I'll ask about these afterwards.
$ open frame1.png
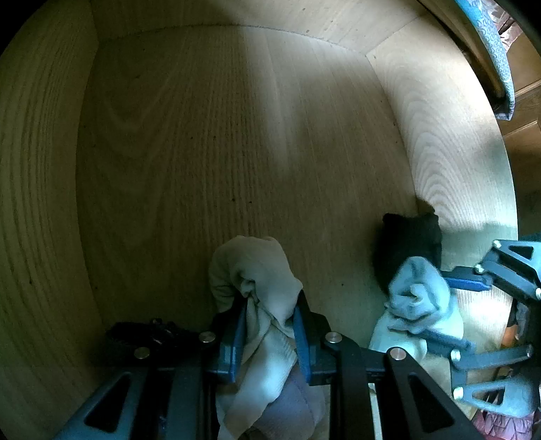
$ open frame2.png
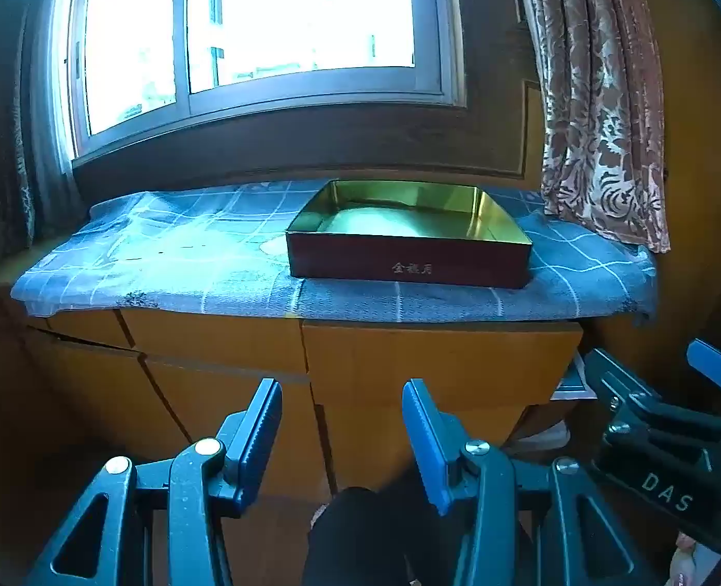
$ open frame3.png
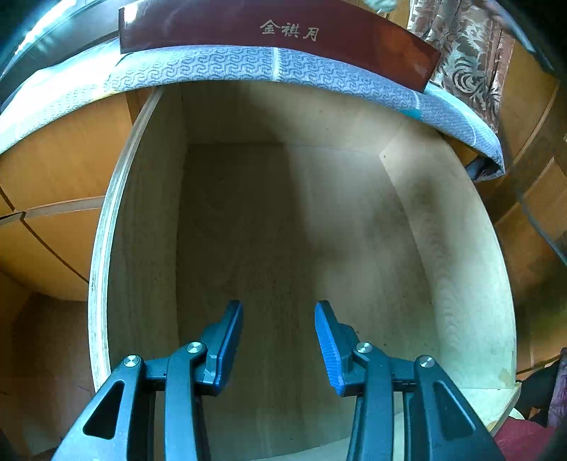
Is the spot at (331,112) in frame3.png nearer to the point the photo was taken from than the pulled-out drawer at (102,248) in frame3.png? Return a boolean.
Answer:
False
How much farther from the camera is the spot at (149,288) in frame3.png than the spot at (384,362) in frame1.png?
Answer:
6.4 centimetres.
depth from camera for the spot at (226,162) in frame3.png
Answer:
25.4 centimetres.
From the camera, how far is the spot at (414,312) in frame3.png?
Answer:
21.4 centimetres.
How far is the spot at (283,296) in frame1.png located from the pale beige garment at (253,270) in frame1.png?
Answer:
1.8 centimetres.
